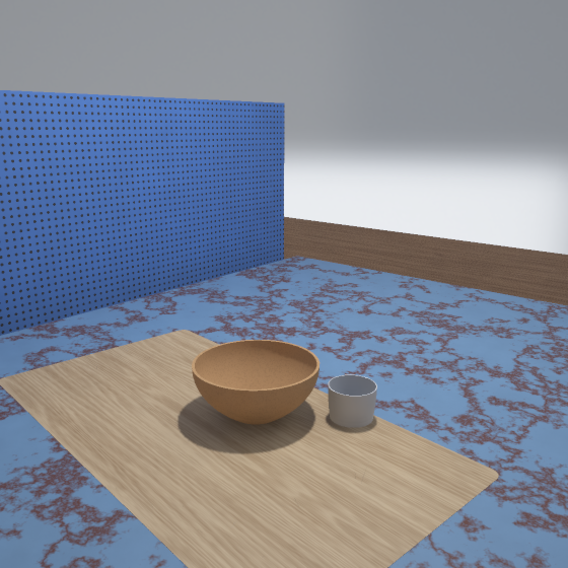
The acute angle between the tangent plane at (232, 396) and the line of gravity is 8 degrees.
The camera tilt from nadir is 74 degrees.
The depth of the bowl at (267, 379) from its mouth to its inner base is 5.4cm.
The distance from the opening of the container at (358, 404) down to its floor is 3.1cm.
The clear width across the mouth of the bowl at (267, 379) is 13.3cm.
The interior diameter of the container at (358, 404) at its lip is 5.1cm.
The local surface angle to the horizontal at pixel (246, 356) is 69 degrees.
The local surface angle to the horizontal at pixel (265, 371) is 52 degrees.
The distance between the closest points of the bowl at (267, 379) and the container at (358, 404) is 1.3cm.
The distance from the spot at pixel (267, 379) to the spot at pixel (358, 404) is 12.8cm.
